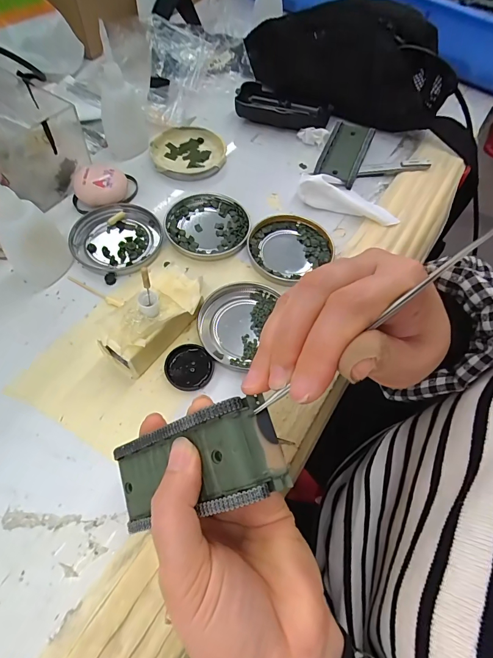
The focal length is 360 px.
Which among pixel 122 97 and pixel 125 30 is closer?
pixel 122 97

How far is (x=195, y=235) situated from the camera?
0.338m

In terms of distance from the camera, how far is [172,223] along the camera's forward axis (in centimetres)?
34.2

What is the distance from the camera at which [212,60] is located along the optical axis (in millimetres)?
475

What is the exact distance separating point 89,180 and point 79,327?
0.147 m

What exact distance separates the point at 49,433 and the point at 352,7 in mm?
524

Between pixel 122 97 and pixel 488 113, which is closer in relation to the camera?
pixel 122 97

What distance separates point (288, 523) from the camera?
0.181 meters

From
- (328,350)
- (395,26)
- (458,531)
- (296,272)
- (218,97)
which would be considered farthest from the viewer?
(218,97)

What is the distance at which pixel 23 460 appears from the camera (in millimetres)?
233

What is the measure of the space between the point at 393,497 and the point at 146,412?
18.6 cm

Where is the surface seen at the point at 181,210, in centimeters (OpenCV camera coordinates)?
(-6.4, -11.7, 35.1)

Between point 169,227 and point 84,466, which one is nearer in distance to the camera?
point 84,466

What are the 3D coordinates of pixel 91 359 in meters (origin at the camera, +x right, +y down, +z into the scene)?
(-0.117, 0.023, 0.268)

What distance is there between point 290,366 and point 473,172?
0.435 metres

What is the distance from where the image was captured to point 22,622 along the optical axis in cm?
19.4

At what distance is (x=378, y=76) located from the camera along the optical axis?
38.8cm

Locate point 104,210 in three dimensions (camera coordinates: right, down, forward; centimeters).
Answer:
(-13.6, -11.3, 34.0)

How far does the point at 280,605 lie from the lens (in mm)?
156

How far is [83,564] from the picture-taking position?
0.208 m

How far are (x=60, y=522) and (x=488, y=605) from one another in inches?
8.79

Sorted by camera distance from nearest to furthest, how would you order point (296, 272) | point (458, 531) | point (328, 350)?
point (328, 350) < point (458, 531) < point (296, 272)

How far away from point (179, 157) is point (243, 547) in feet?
1.226
